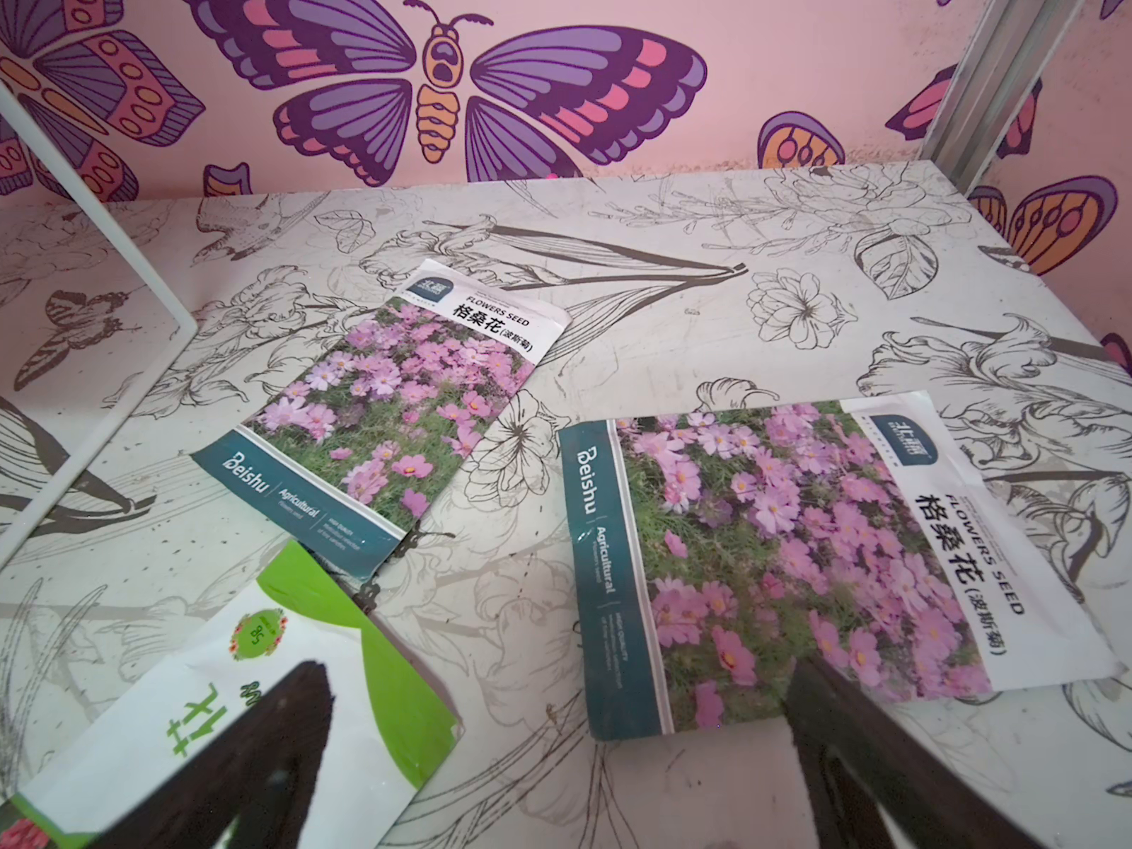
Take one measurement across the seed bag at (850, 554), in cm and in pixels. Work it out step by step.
Physical size ≈ 17.9 cm
Edges: (577, 583), (1026, 536)
Size in the image = √((1026 − 577)² + (583 − 536)²) = 451 px
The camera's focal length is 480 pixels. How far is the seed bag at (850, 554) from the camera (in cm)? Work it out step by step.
Depth = focal length × physical size / size in the image = 480 × 17.9 / 451 = 19.1 cm
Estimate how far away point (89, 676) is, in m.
0.18
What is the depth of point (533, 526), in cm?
20.5
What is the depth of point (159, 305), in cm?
31.5
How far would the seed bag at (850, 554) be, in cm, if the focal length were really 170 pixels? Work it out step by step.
Depth = focal length × physical size / size in the image = 170 × 17.9 / 451 = 6.7 cm
